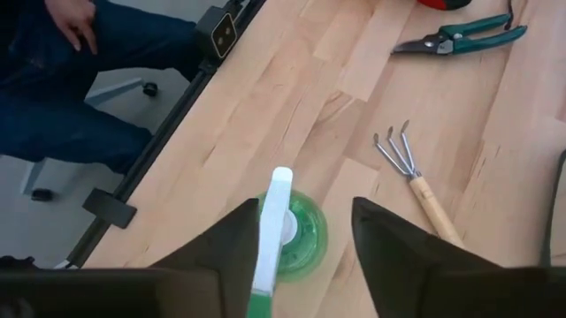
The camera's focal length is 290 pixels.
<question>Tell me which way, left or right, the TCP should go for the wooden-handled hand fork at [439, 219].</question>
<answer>right</answer>
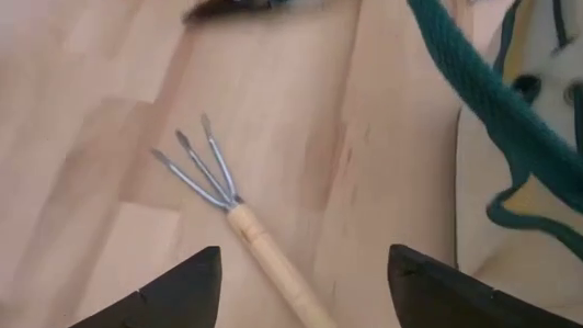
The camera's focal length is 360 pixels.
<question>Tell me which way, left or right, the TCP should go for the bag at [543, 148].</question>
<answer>right</answer>
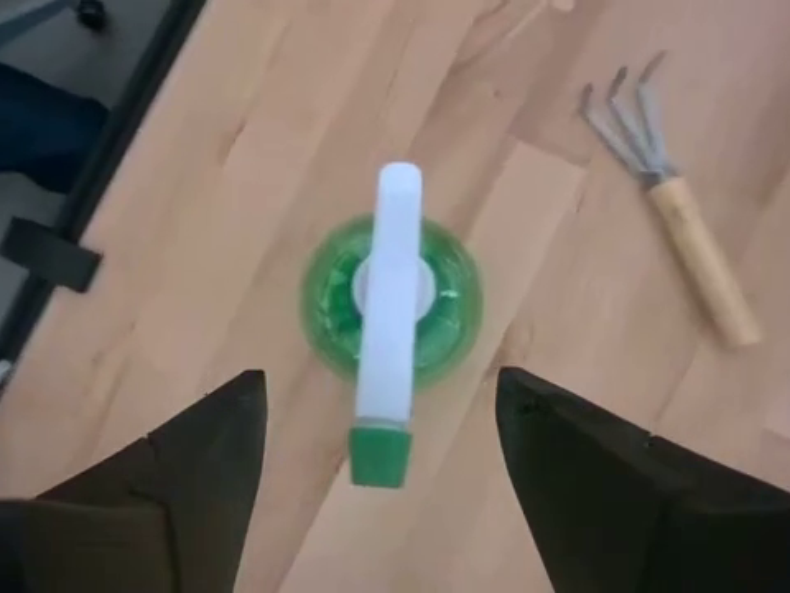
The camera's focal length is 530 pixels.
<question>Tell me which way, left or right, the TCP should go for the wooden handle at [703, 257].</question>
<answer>right</answer>
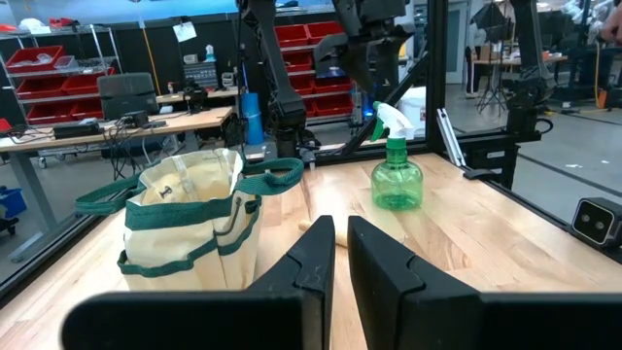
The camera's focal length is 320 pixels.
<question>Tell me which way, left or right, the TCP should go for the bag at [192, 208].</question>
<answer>left</answer>
